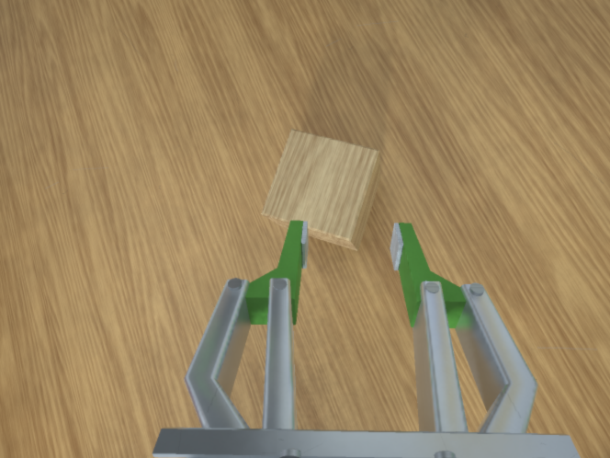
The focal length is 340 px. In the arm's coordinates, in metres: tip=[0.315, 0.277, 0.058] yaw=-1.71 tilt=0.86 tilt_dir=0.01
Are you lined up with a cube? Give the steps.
Cube: at (324, 188)
Spot straight below the gripper: (362, 253)
Gap right in the image ≈ -0.018 m
Gap up in the image ≈ 0.032 m
Image right, in the arm's axes = (cos(yaw), sin(yaw)) = (cos(-1.71), sin(-1.71)) = (-0.139, -0.990)
Image up, in the arm's axes = (-sin(yaw), cos(yaw)) = (0.990, -0.139)
Move = gap right * image right + gap up * image up = -0.018 * (-0.139, -0.990) + 0.032 * (0.990, -0.139) = (0.034, 0.013) m
New position = tip + move = (0.315, 0.277) + (0.034, 0.013) = (0.349, 0.290) m
Length of the move = sqrt(0.034^2 + 0.013^2) = 0.036 m
Lined up (within 0.02 m)? 0.036 >= 0.02, so no
